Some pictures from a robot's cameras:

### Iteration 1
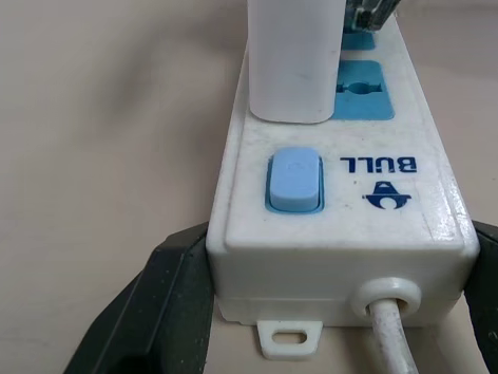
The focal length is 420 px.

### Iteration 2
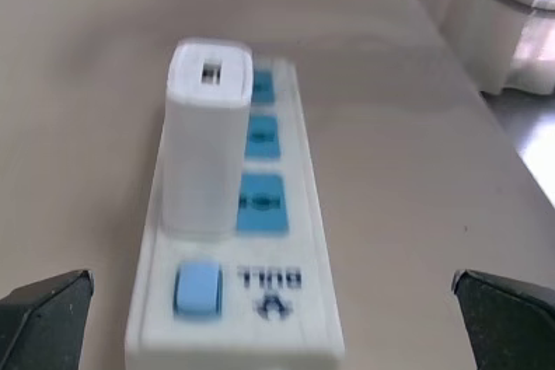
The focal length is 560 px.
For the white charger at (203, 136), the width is 2.2 centimetres.
